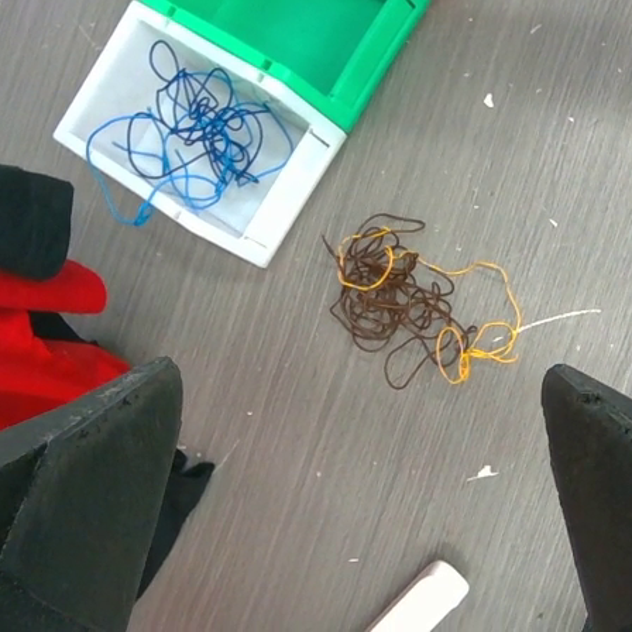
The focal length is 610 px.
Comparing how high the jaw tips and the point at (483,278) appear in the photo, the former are lower.
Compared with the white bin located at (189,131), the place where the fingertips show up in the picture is lower.
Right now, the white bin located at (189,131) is 15 inches from the gripper tips.
